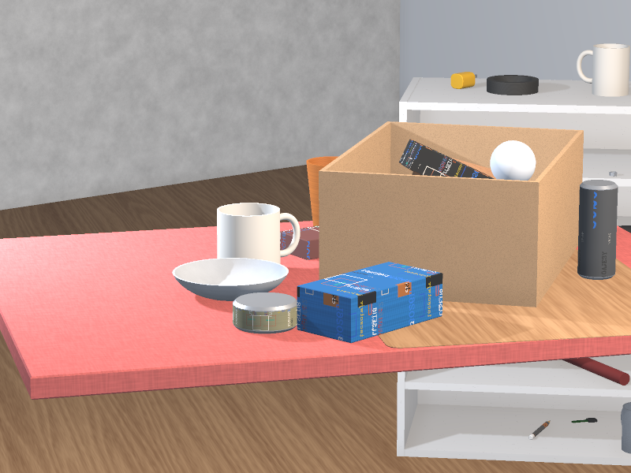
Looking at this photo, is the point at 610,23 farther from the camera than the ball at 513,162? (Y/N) Y
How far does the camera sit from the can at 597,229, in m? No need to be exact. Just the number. 3.0
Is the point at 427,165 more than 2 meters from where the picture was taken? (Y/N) Y
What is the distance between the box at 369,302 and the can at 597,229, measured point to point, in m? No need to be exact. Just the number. 0.4
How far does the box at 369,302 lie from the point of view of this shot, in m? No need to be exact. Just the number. 2.8
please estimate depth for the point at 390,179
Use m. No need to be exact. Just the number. 2.9
